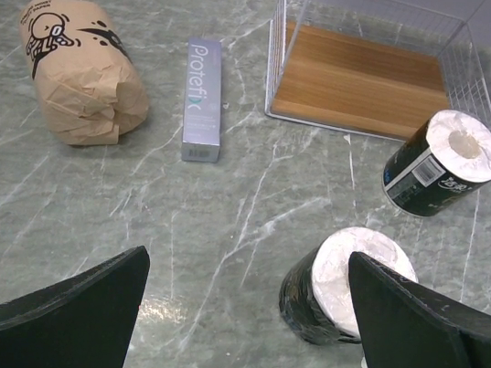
1. Compared with the jaws, is the black-wrapped paper towel roll at pixel (452,156) on the left or the right?
1) left 2) right
2)
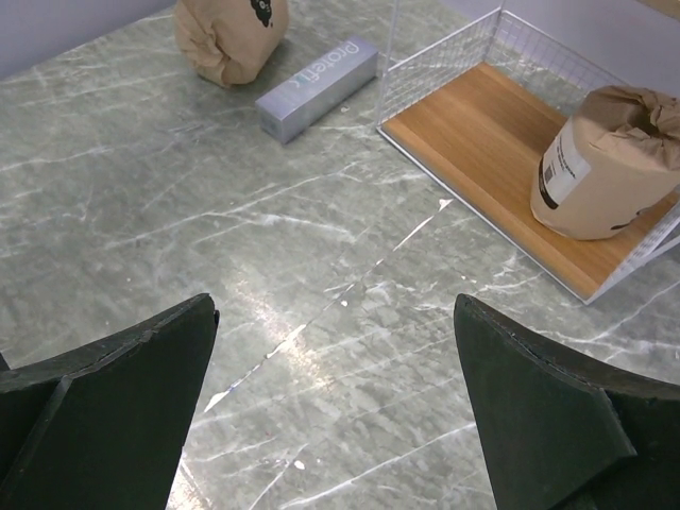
2. Compared with the jaws, is the tan kraft-wrapped paper towel roll at pixel (610,165) on the left or the right?
1) right 2) left
1)
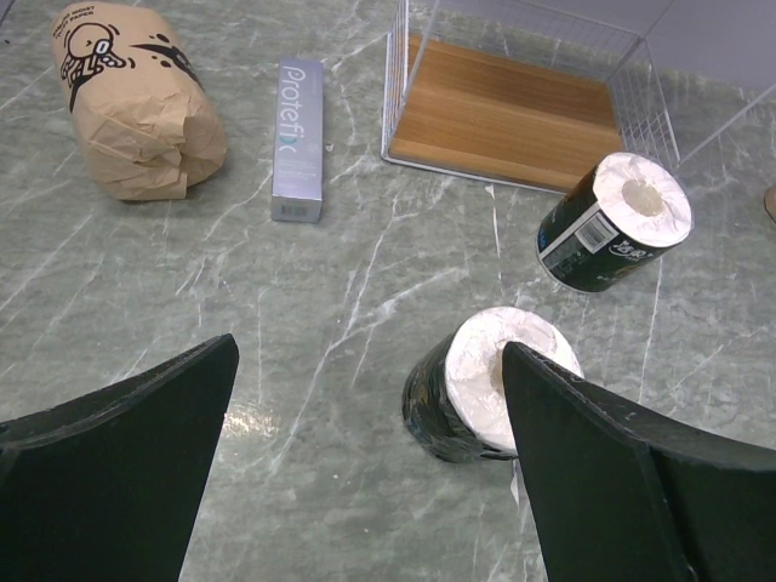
3. Compared with the jaws, is the black-wrapped paper towel roll at pixel (454,406) on the left or the right?
1) right 2) left
1)
